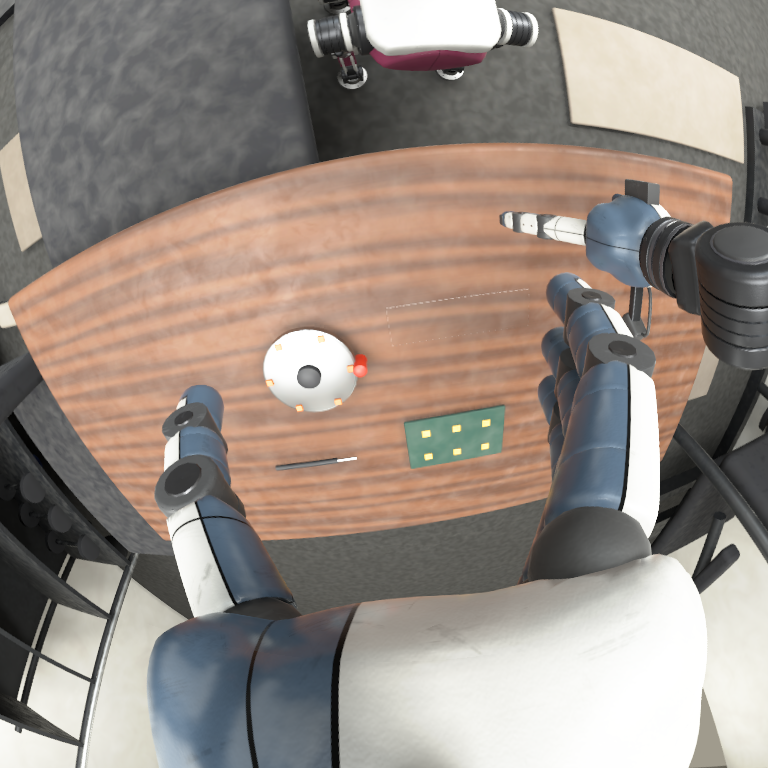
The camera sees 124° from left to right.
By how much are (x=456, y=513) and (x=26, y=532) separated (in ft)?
9.46

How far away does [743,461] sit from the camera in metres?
1.12

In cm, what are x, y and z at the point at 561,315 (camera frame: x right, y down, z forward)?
(5.9, -2.3, 10.6)

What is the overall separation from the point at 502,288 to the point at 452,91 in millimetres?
892

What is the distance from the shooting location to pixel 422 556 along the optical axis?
2.37 m

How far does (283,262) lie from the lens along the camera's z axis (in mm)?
489

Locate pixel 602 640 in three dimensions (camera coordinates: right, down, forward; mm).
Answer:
(21, 24, 23)

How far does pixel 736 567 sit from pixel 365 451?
3.98 meters

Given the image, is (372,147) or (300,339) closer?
(300,339)

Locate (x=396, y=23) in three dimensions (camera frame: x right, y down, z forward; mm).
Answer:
(23, -658, 405)

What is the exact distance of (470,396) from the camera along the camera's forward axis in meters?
0.65

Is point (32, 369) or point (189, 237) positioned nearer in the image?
point (189, 237)

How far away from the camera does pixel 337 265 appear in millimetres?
499

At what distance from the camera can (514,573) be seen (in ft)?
8.97

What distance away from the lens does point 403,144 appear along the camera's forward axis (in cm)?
98.8

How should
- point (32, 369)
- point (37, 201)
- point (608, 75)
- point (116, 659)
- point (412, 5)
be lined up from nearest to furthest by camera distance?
point (412, 5) → point (37, 201) → point (32, 369) → point (608, 75) → point (116, 659)

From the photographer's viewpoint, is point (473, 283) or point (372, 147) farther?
point (372, 147)

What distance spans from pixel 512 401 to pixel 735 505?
1.61 metres

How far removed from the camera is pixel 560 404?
0.338ft

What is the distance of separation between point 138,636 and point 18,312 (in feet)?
12.54

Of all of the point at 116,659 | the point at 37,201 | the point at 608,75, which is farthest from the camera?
the point at 116,659

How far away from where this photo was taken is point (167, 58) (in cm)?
35.1

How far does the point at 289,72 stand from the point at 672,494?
3.18 metres
